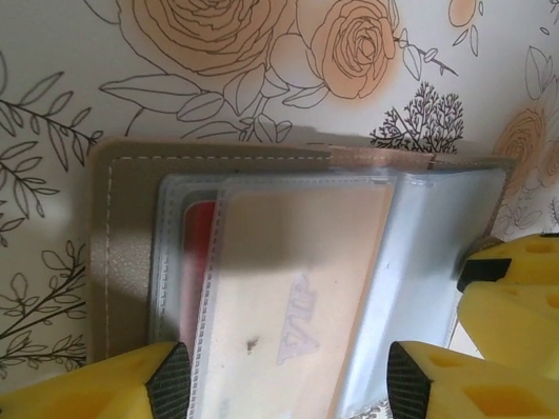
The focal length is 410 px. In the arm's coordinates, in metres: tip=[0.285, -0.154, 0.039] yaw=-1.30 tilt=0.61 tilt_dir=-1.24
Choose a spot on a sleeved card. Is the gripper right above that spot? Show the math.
Sleeved card: at (288, 273)
Where the gripper would land: (254, 324)
Gap right in the picture ≈ 0.010 m
Gap up in the picture ≈ 0.012 m
Picture right, in the arm's axes = (cos(yaw), sin(yaw)) = (cos(-1.30), sin(-1.30)) = (0.267, -0.964)
Picture up, in the arm's axes = (-sin(yaw), cos(yaw)) = (0.964, 0.267)
Move = gap right × picture right + gap up × picture up = 0.010 × (0.267, -0.964) + 0.012 × (0.964, 0.267) = (0.014, -0.006) m
New position = tip + move = (0.285, -0.154) + (0.014, -0.006) = (0.299, -0.160) m
Length of the move = √(0.014² + (-0.006)²) = 0.015 m
Lined up (within 0.02 m)? 0.015 < 0.02, so yes
